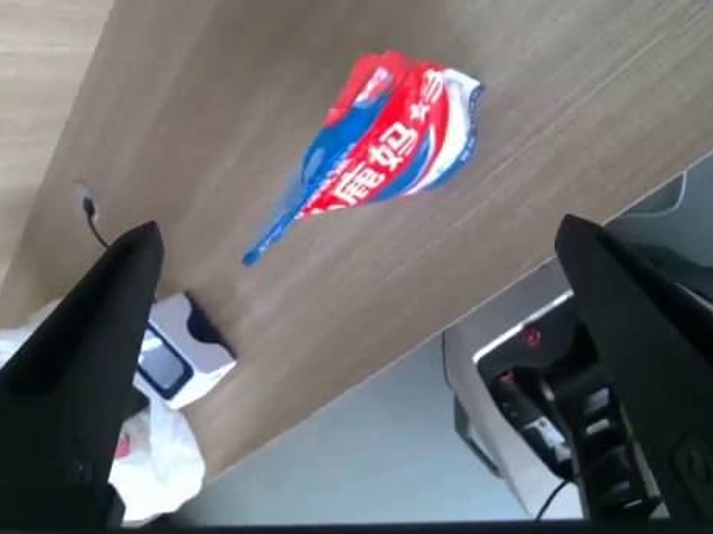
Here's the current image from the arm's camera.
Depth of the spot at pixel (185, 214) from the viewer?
It's about 555 mm away.

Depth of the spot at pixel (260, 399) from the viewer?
It's about 588 mm away.

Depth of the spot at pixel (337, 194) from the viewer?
It's about 337 mm away.

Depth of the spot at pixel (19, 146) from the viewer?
It's about 564 mm away.

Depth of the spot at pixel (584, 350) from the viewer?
It's about 973 mm away.

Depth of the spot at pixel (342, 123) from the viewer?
It's about 248 mm away.

